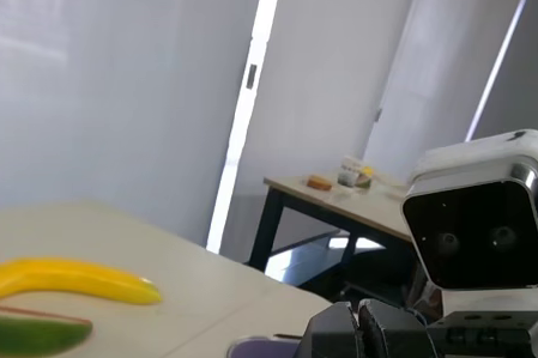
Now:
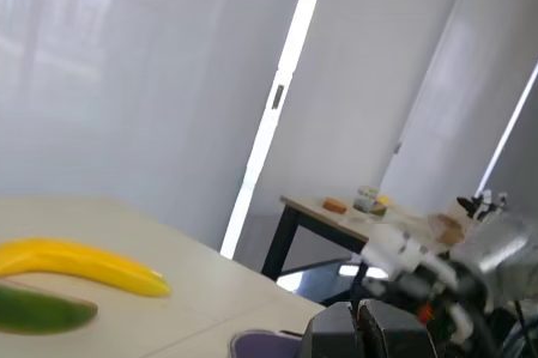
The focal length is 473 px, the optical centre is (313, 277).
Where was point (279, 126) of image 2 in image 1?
[256, 105]
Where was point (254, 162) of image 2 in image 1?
[234, 144]
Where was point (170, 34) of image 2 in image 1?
[135, 23]
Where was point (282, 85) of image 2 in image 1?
[255, 65]
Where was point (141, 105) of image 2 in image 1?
[113, 100]
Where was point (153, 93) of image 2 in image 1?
[124, 87]
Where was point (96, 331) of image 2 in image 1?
[93, 348]
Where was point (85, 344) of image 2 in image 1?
out of view
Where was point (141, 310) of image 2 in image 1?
[136, 320]
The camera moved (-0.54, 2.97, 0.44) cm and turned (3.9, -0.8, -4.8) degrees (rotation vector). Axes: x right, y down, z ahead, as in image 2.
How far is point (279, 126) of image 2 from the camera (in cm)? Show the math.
Match in image 1: (256, 105)
Lens distortion: small
With the camera's turn undone = (256, 105) rotated by (-3.9, 0.8, 4.8) degrees = (277, 137)
Parallax in y = 137 − 126 = 11 px
Pixels from centre = 137 − 277 = -140 px
Depth = (focal length × move down − pixels from centre × move ahead) / parallax = (473 × 2.97 − (-140) × 0.44) / 11 = (1404.81 − (-61.6)) / 11 = 1466.41 / 11 = 133.3 cm
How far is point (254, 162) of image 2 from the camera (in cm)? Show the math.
Match in image 1: (234, 144)
Lens distortion: small
With the camera's turn undone = (234, 144) rotated by (-3.9, 0.8, 4.8) degrees = (252, 173)
Parallax in y = 173 − 162 = 11 px
Pixels from centre = 173 − 277 = -104 px
Depth = (focal length × move down − pixels from centre × move ahead) / parallax = (473 × 2.97 − (-104) × 0.44) / 11 = (1404.81 − (-45.76)) / 11 = 1450.57 / 11 = 131.9 cm
